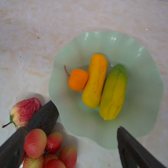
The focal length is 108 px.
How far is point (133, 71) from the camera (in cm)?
24.9
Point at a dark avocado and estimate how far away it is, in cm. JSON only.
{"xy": [43, 119], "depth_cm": 21.7}
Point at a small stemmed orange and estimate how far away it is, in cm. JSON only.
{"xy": [77, 79], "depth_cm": 23.1}
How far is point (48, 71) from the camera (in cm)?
30.4
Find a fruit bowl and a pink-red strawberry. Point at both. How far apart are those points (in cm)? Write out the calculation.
Fruit bowl: pixel (150, 95), depth: about 21.2 cm
Pink-red strawberry: pixel (25, 112), depth: about 23.2 cm
Offset in the image plane: about 25.6 cm
Depth offset = 23.2 - 21.2 = 2.0 cm
Straight-line distance = sqrt(offset in the image plane^2 + depth offset^2) = sqrt(25.6^2 + 2.0^2) = 25.7 cm
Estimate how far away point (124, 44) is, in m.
0.250
